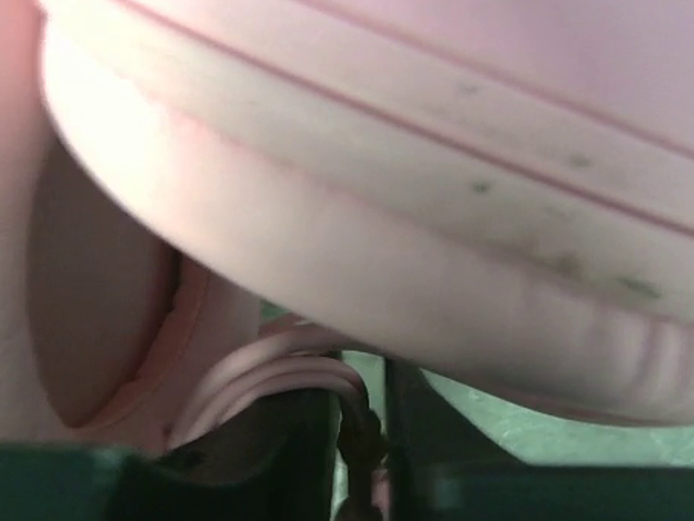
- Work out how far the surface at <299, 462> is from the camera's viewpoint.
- ~3in
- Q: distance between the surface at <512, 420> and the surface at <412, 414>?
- ~5in
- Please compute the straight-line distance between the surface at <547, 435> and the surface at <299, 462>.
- ~6in
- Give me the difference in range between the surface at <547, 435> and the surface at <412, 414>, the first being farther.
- ~4in
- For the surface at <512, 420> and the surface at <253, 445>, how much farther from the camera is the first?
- ~5in
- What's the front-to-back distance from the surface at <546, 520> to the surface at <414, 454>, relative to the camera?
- ~2in
